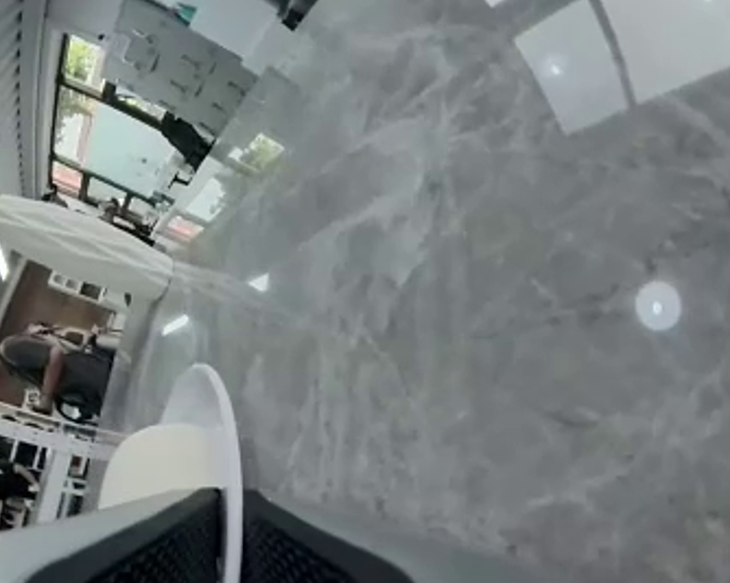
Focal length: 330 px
The distance from the camera to the surface at (x=53, y=84) comes out to 246.1 cm.
The distance from the camera to the surface at (x=352, y=191) comes out to 15.1 cm.
The distance from the camera to the surface at (x=154, y=394) comes out to 23.1 cm.
The distance from the camera to the surface at (x=274, y=33) comes out to 208.1 cm.
The distance from the camera to the surface at (x=370, y=232) comes out to 13.2 cm.
The distance from the camera to the surface at (x=525, y=359) comes out to 7.9 cm.
The direct distance between the surface at (x=103, y=232) and the surface at (x=154, y=394) works out to 18.2 cm.
